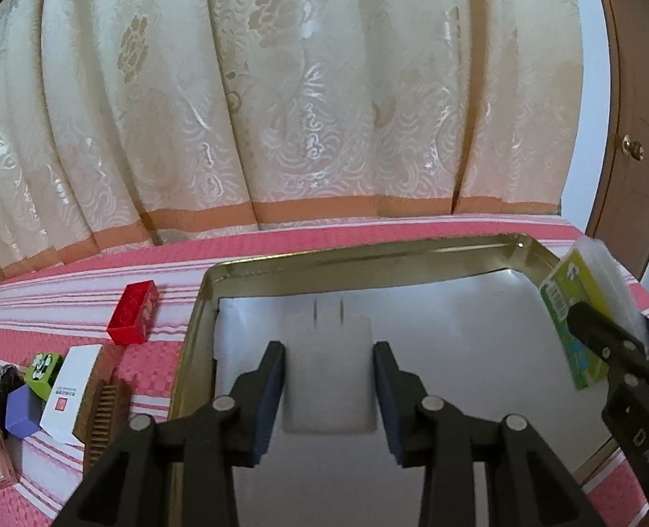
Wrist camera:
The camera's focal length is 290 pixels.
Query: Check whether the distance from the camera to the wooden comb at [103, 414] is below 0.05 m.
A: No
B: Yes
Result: A
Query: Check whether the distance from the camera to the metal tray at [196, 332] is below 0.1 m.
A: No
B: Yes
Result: A
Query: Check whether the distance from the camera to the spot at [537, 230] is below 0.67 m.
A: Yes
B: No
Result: A
